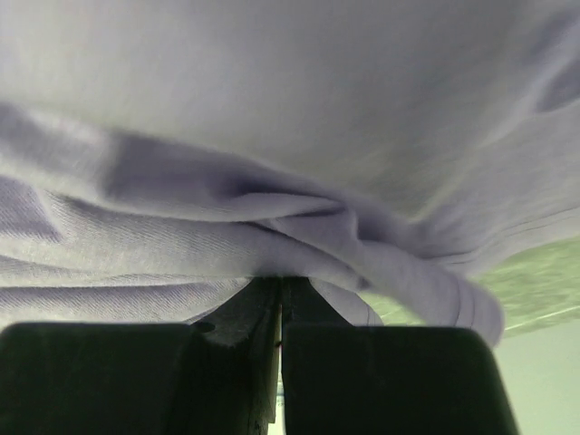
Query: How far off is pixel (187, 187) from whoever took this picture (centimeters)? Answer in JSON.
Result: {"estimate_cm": 9.9}
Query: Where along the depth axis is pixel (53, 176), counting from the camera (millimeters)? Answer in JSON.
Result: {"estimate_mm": 87}
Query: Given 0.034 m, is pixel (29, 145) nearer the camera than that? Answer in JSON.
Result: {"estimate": false}
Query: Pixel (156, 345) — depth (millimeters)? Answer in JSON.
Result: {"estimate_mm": 33}
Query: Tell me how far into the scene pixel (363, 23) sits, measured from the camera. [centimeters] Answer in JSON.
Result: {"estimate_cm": 7.0}
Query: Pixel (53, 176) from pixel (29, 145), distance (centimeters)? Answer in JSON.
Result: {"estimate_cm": 0.9}
